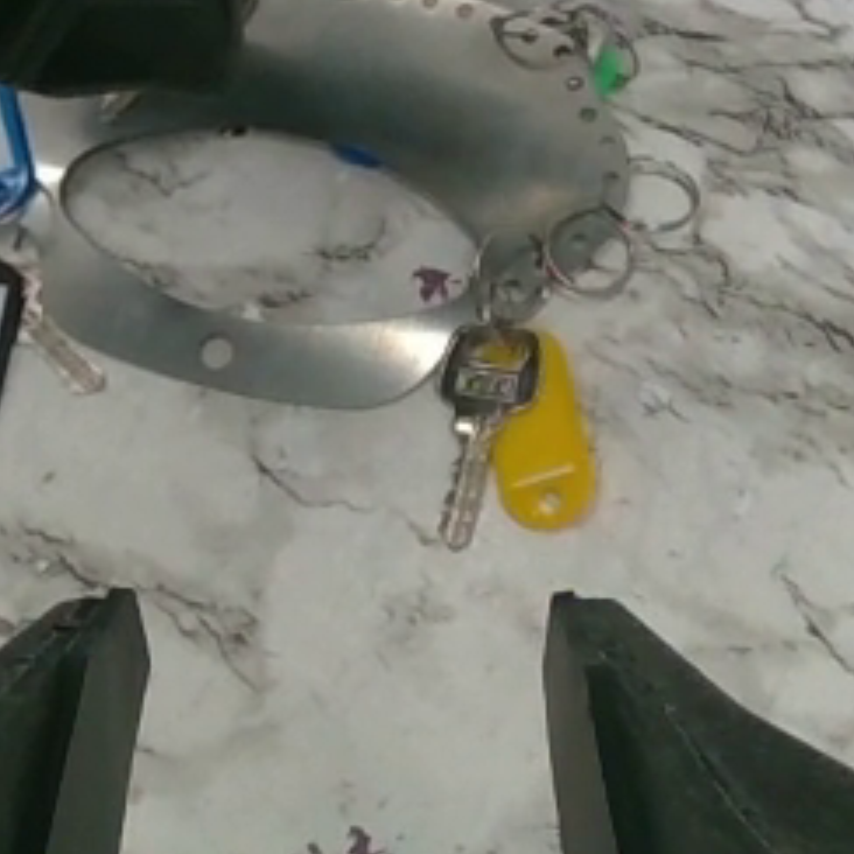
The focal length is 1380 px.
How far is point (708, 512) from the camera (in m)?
0.306
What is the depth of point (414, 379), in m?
0.330
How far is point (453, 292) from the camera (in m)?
0.337
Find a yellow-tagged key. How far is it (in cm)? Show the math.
Location: (544, 463)
Endpoints: (496, 446), (584, 422)
Apparent size = √((584 - 496)² + (446 - 422)²) = 91 px
Physical size ≈ 2.1 cm
Distance = focal length × physical size / apparent size = 1380 × 2.1 / 91 = 31.8 cm
